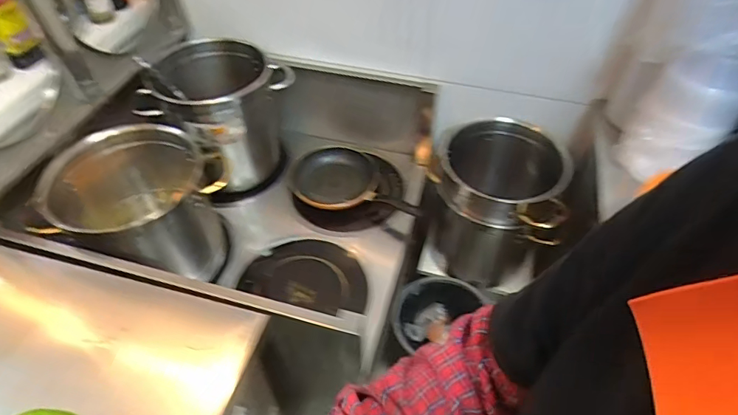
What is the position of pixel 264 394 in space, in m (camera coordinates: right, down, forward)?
(-0.202, 0.363, 0.916)

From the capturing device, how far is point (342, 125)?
4.784ft

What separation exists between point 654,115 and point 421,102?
62.1 cm

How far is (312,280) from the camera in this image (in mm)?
1150

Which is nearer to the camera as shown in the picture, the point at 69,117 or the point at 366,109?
the point at 69,117

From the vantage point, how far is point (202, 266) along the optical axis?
3.739 feet

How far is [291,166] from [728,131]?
99.2 cm

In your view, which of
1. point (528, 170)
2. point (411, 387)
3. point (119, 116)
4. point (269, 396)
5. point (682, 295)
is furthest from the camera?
point (528, 170)

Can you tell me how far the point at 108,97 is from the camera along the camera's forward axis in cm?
118.9

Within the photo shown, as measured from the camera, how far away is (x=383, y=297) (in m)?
1.27

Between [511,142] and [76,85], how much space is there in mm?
1072

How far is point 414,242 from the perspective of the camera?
1.36m

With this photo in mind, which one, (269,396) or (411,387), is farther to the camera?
(269,396)

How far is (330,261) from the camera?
119.1 cm

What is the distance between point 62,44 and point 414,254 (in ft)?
3.33

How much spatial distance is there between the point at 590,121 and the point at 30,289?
4.645 ft

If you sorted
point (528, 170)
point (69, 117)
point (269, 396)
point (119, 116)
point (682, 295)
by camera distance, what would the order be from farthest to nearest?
point (528, 170) → point (119, 116) → point (69, 117) → point (269, 396) → point (682, 295)

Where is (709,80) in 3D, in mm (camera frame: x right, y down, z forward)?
(568, -212, 788)

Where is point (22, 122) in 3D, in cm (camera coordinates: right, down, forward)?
(-69.7, -17.1, 95.0)

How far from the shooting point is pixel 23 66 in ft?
3.54

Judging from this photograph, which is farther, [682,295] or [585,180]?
[585,180]

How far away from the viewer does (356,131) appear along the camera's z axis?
1.47m

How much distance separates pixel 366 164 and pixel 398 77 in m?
0.27
